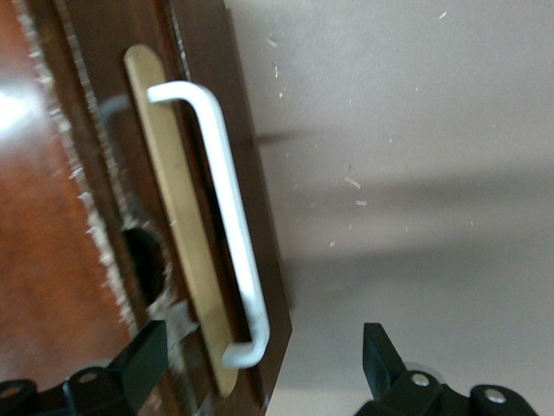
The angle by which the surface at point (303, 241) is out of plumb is 90°.
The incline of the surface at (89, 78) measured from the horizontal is 83°.
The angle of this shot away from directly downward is 20°.
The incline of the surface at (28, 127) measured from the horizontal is 1°.
